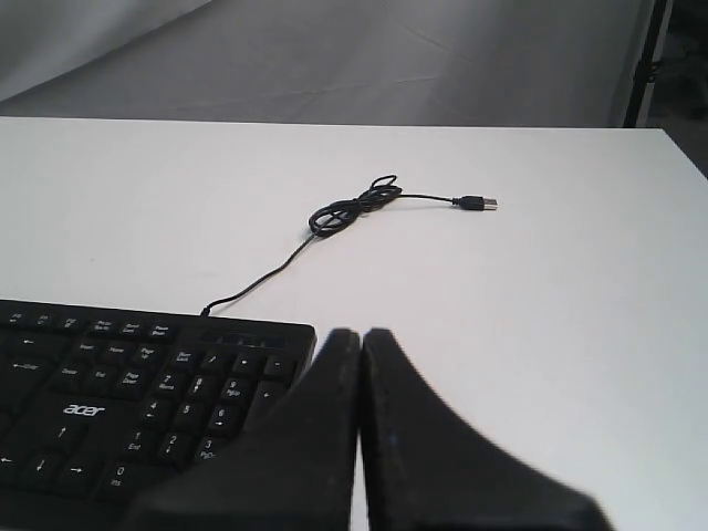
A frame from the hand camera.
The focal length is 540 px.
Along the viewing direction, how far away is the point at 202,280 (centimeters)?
The camera is 38.9 cm from the point at 202,280.
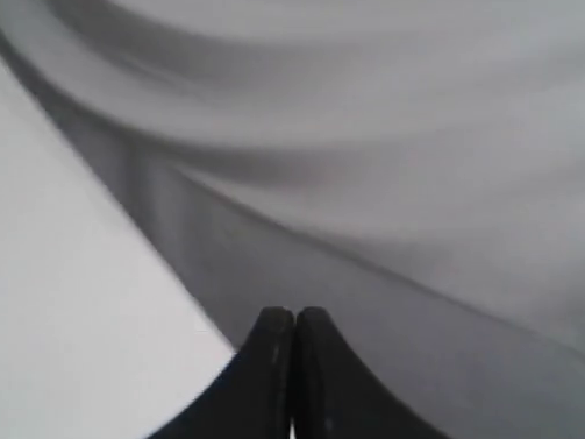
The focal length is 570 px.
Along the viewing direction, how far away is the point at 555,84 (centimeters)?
The camera is 54.5 cm from the point at 555,84.
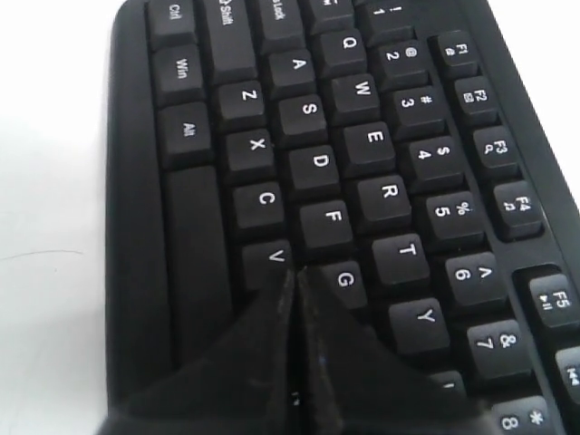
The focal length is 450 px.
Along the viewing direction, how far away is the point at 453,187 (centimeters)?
The camera is 14.0 cm from the point at 453,187.
